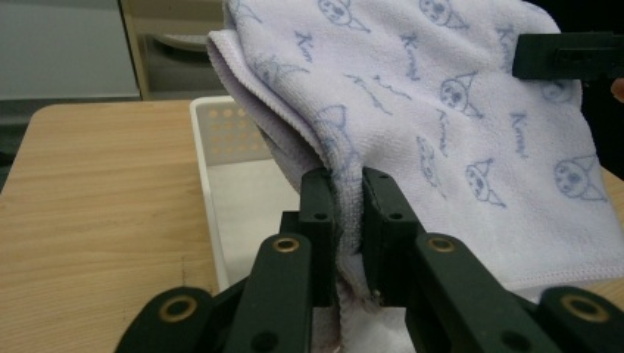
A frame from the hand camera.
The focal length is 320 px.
Quick one: the surface at (349, 156) nearer the lens than the surface at (94, 336)?
A. No
B. Yes
=> B. Yes
Quick one: the surface at (440, 106) nearer the lens than the surface at (227, 43)?
A. No
B. Yes
=> A. No
Quick one: the surface at (111, 121) nearer the lens than the surface at (268, 58)?
A. Yes
B. No
=> B. No
What's the camera depth reading for the surface at (436, 241)?
A. 7.3 centimeters
B. 4.1 centimeters
=> A. 7.3 centimeters
